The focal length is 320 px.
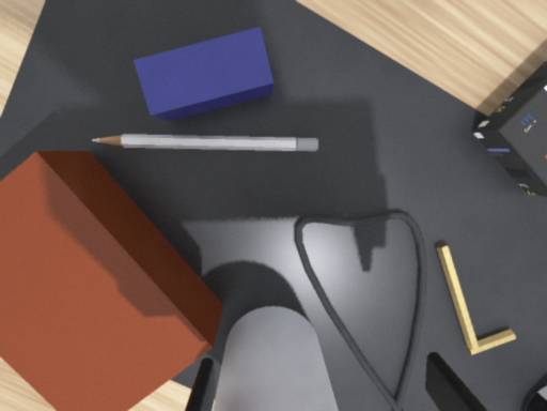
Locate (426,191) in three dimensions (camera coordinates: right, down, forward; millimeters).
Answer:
(104, -10, 215)

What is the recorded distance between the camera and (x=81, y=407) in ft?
0.588

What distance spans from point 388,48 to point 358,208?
0.103m

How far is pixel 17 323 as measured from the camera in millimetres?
170

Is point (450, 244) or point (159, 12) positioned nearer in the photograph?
point (159, 12)

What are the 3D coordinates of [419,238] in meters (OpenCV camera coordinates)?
(0.099, 0.022, 0.215)

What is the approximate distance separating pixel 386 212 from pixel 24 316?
220 mm

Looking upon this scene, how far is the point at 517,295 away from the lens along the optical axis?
23.0 centimetres

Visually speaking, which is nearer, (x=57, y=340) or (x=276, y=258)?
(x=57, y=340)

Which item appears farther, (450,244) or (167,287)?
(450,244)

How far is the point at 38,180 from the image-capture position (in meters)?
0.157

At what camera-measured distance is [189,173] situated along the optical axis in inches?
8.21

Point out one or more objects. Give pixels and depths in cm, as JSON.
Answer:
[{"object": "block", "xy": [205, 75], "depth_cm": 16.7}, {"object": "box", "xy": [93, 288], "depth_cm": 16.8}, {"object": "pencil", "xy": [212, 142], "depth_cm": 19.8}, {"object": "hex key", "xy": [463, 309], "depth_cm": 22.3}]

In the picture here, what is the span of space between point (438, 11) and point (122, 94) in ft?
0.671

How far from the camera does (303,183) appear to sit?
0.694ft

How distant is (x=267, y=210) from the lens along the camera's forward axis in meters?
0.214

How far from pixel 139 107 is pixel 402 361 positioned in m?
0.256

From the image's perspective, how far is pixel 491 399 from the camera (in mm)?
244
